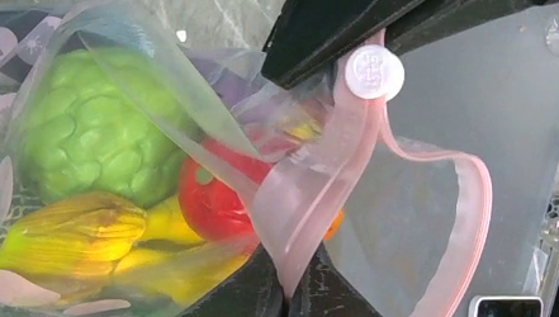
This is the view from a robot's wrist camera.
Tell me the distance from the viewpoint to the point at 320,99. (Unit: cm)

The camera is 17.9 cm from the point at 320,99.

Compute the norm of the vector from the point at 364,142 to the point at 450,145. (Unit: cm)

Approximately 55.7 cm.

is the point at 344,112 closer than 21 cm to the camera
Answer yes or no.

yes

